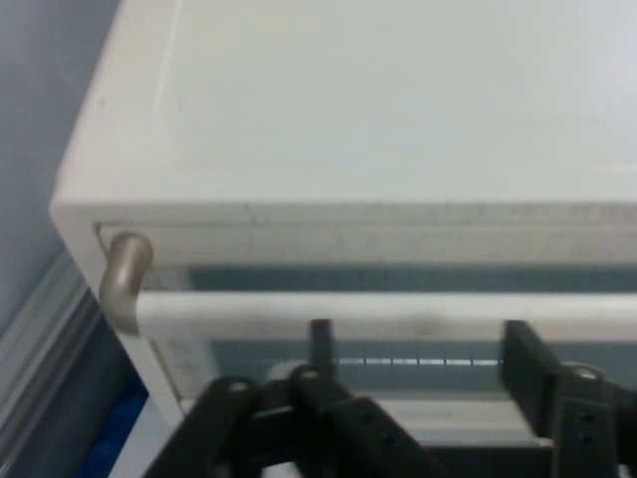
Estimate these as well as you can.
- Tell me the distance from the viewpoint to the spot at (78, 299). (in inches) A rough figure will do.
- Approx. 29 inches
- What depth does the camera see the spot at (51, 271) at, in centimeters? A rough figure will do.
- Approx. 74 centimeters
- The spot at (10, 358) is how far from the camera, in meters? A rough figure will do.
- Approx. 0.67 meters
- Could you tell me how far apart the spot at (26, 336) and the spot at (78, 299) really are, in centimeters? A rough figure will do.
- Approx. 7 centimeters
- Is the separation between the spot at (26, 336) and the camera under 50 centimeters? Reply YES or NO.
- NO
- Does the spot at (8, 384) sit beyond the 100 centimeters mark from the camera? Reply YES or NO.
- NO
